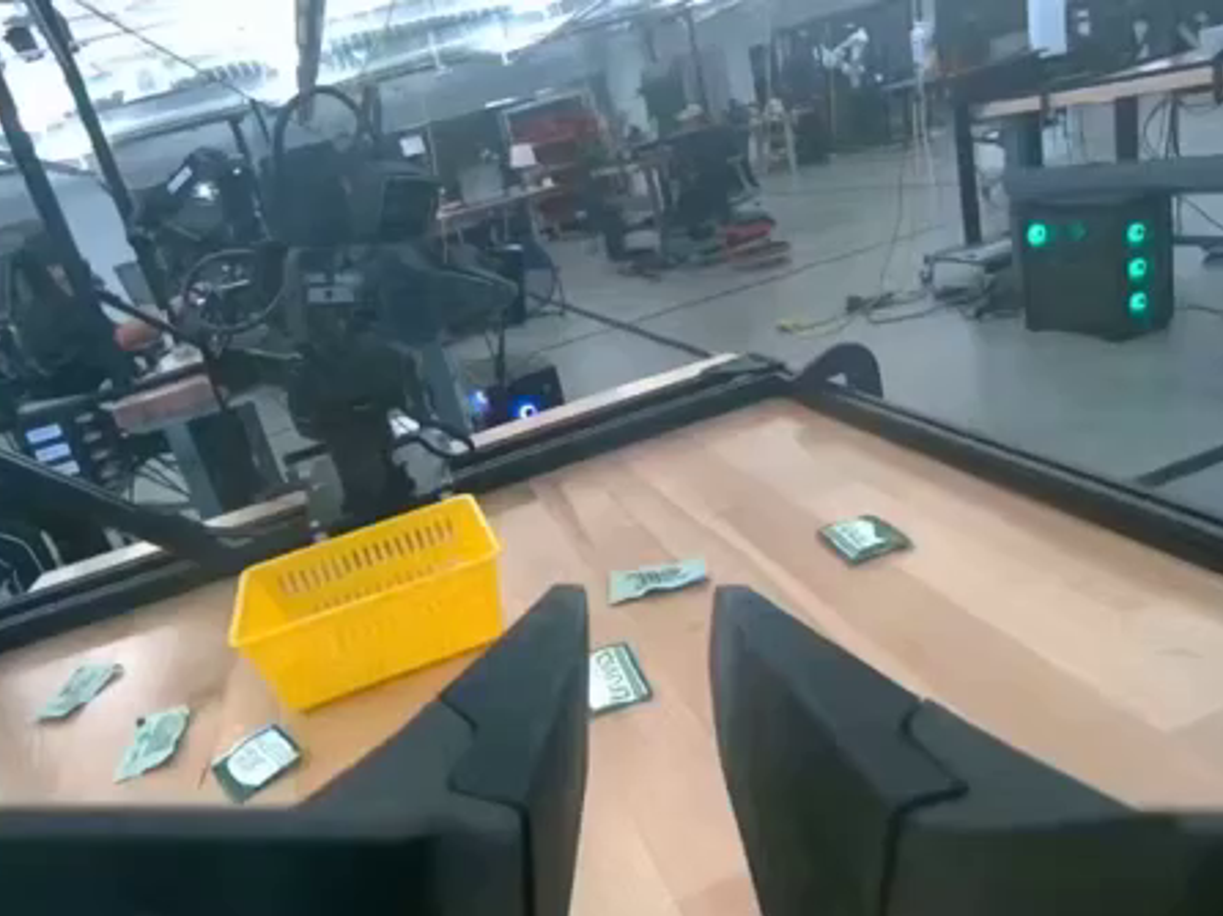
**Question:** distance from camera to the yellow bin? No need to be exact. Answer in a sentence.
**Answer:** The yellow bin is at a depth of 48 cm.

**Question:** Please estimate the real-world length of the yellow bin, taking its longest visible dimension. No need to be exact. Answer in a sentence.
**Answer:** From one end to the other, the yellow bin is roughly 15 cm.

